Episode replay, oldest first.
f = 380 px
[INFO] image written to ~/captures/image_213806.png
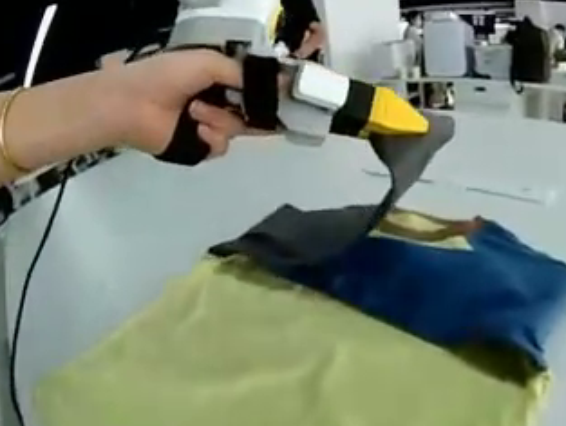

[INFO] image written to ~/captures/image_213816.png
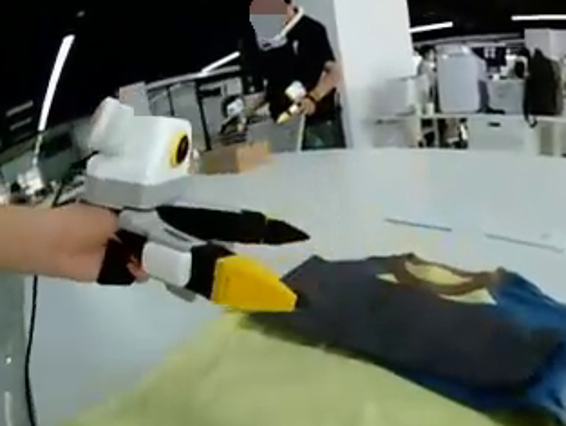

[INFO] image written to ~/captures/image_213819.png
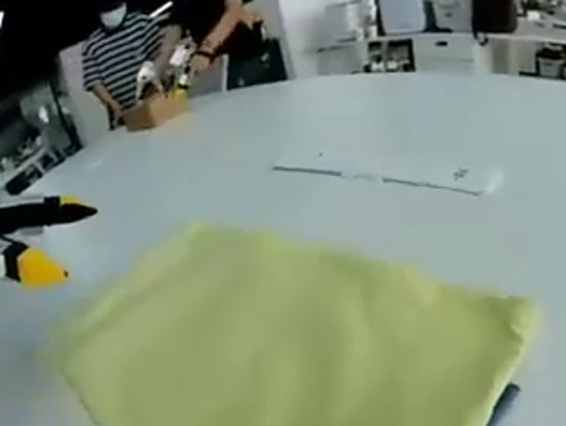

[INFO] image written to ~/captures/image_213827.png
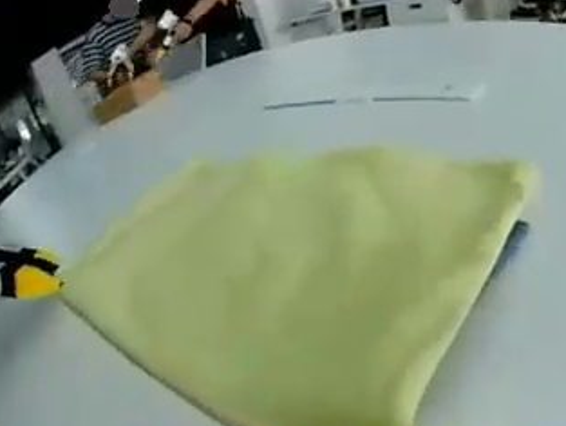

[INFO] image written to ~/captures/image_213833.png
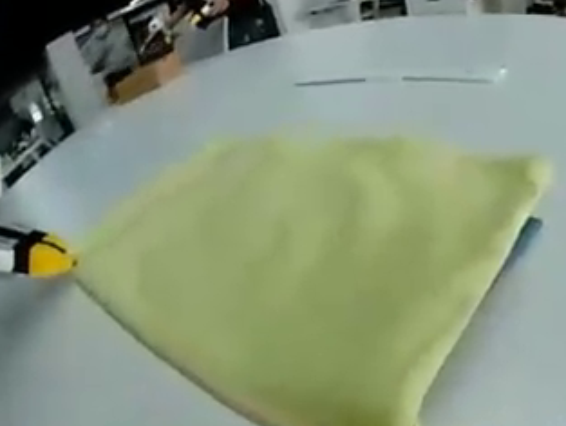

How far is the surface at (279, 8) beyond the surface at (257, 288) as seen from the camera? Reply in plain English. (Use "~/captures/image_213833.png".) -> The depth of the surface at (279, 8) exceeds that of the surface at (257, 288) by 2471 mm.
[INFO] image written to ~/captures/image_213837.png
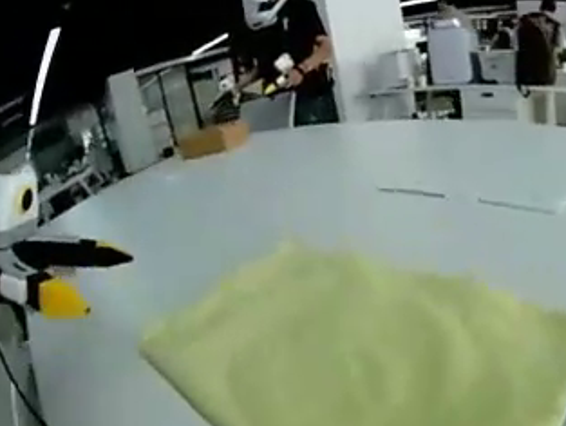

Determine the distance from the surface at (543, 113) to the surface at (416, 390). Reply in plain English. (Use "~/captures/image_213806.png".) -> The distance separating the surface at (543, 113) and the surface at (416, 390) is roughly 2775 mm.
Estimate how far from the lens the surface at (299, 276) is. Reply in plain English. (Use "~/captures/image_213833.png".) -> Seen from the camera, the surface at (299, 276) lies at a depth of 182 mm.
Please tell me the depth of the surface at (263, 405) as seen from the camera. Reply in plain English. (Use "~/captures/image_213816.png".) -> The camera sees the surface at (263, 405) at a depth of 270 mm.
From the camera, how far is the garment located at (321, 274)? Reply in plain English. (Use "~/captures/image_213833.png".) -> The camera depth at the garment located at (321, 274) is 177 mm.
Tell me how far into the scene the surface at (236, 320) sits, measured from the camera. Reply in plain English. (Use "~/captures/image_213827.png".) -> The surface at (236, 320) has a depth from the camera of 190 mm.
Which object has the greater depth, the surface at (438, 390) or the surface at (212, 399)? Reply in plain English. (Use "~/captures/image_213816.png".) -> Of the surface at (438, 390) and the surface at (212, 399), the one with the larger depth is the surface at (212, 399).
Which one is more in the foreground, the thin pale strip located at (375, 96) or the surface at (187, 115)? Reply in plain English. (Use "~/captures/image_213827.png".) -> From the camera's viewpoint, the closer of the thin pale strip located at (375, 96) and the surface at (187, 115) is the thin pale strip located at (375, 96).
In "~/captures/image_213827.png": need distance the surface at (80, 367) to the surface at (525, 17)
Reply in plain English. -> A string stretched from the surface at (80, 367) to the surface at (525, 17) would measure 4841 mm.
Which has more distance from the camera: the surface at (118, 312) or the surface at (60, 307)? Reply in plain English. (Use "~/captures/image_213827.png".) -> Depth comparison of the surface at (60, 307) and the surface at (118, 312): the farther is the surface at (60, 307).
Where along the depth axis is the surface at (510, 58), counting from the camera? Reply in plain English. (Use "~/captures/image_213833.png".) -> From the lens, the surface at (510, 58) is about 424 mm away.
